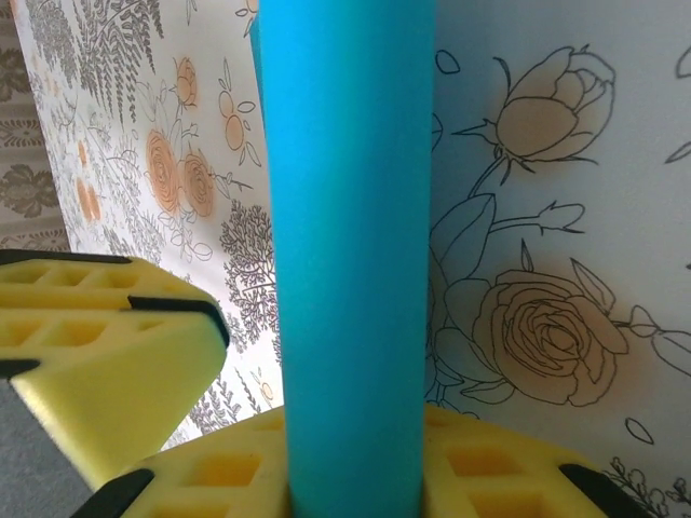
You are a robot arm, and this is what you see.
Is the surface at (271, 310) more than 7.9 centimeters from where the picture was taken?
yes
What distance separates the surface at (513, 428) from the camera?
I'd estimate 8.7 centimeters.
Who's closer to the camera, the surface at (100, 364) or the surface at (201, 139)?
The surface at (100, 364) is closest.
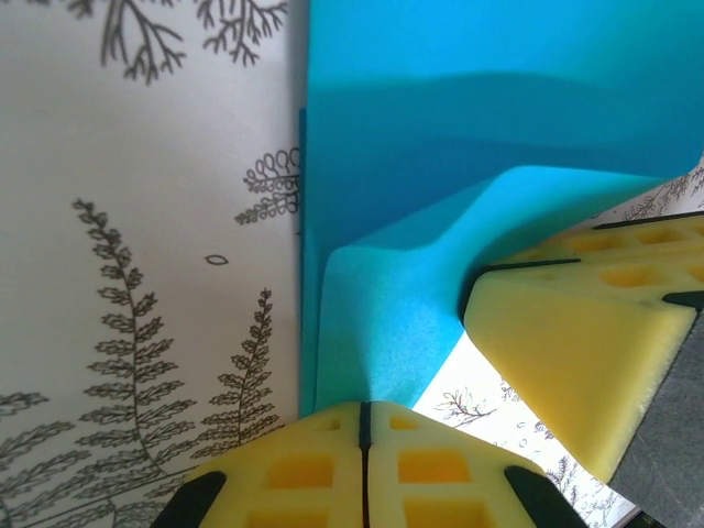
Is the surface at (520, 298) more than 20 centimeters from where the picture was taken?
no
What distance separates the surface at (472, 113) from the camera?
I'd estimate 7.7 centimeters.
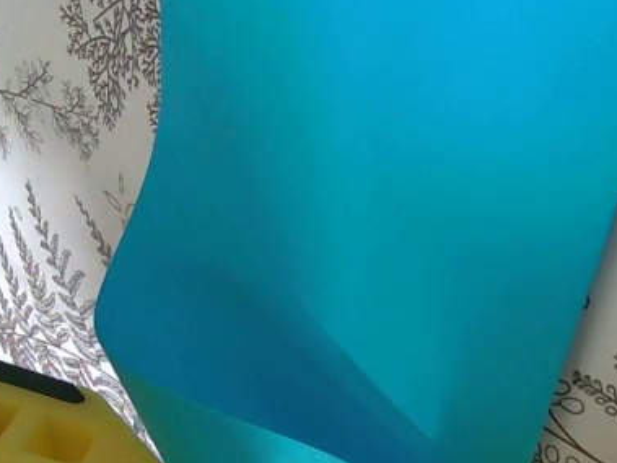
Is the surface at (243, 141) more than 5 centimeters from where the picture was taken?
yes
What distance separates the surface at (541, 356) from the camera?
I'd estimate 8.0 centimeters.
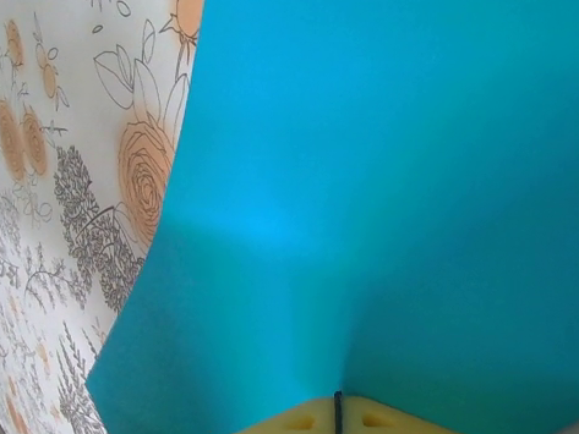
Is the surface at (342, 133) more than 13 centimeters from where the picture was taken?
no
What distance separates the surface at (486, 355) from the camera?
I'd estimate 6.7 centimeters.
